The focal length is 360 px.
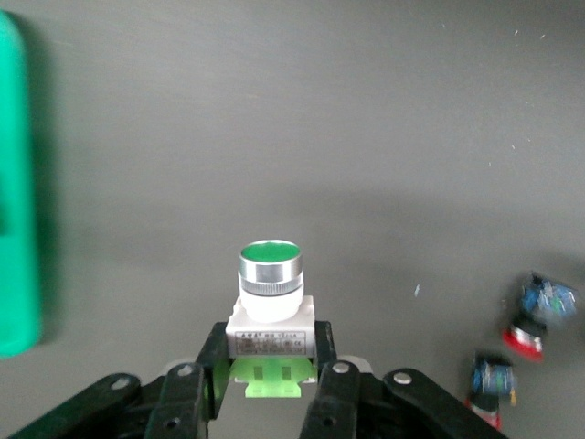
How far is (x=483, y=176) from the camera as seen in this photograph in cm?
33.0

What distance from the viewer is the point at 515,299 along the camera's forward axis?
1.204 feet

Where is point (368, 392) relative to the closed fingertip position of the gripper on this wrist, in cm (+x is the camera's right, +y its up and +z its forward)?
(3.4, 0.9, -5.3)

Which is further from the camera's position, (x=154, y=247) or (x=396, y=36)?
(x=154, y=247)

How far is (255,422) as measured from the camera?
0.420 metres

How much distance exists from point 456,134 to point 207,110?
225 mm

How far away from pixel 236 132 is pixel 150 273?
0.170 meters

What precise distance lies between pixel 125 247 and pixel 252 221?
0.132 metres

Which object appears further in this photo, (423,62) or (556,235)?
(556,235)

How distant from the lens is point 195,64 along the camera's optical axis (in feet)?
0.999

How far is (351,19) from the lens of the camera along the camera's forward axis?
0.961ft

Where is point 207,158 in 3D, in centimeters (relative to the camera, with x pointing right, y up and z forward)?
(-8.2, 6.0, 32.8)

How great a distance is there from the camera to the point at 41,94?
31.2 cm

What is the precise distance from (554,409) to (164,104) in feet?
1.753

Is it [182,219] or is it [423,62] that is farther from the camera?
[182,219]

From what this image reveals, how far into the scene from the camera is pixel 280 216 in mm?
344

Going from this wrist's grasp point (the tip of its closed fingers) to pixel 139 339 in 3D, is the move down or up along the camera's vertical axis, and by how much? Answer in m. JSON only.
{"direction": "down", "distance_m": 0.066}

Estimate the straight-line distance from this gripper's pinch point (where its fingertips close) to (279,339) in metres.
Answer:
0.024

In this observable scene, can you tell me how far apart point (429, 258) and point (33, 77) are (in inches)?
15.81

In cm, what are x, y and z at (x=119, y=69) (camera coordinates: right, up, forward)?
(-15.3, 13.4, 30.6)

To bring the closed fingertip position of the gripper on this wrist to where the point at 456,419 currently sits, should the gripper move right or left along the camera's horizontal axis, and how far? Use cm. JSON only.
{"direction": "right", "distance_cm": 5.2}

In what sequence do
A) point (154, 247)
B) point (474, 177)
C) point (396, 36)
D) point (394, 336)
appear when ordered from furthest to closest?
1. point (394, 336)
2. point (154, 247)
3. point (474, 177)
4. point (396, 36)

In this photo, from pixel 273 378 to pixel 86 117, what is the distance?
0.294 m

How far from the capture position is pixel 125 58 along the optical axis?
0.303 metres

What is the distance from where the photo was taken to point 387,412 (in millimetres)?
104

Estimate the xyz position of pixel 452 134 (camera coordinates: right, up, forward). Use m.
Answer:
(0.143, 0.080, 0.319)

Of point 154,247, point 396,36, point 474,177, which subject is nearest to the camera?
point 396,36
